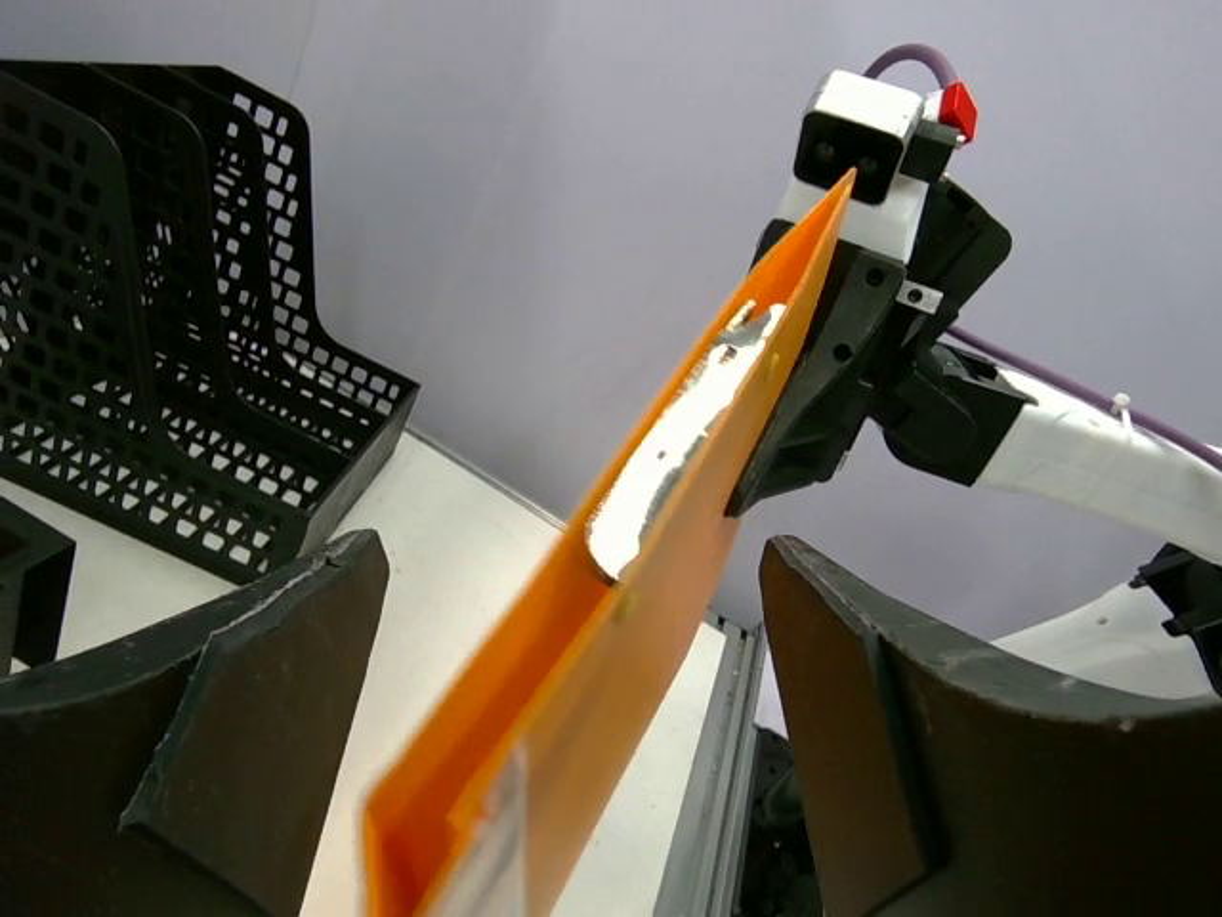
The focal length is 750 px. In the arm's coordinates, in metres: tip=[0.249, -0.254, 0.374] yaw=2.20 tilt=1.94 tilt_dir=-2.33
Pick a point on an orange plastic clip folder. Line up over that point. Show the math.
Orange plastic clip folder: pixel (461, 803)
Where the gripper would land: below the picture
Offset right in the picture: about -0.012 m
Offset up in the picture: about -0.063 m, after correcting for the viewing angle (in raw pixels, the point is above the landing spot)
Picture right, in the arm's axes = (cos(yaw), sin(yaw)) = (cos(2.20), sin(2.20)) = (-0.589, 0.808)
Picture up, in the arm's axes = (-sin(yaw), cos(yaw)) = (-0.808, -0.589)
Move = offset right * picture right + offset up * picture up = -0.012 * (-0.589, 0.808) + (-0.063) * (-0.808, -0.589) = (0.058, 0.027) m
Goal = tip + move = (0.249, -0.254) + (0.058, 0.027) = (0.307, -0.227) m
Distance to move = sqrt(0.058^2 + 0.027^2) = 0.064 m
Lined up before moving (within 0.02 m)? 0.064 >= 0.02, so no
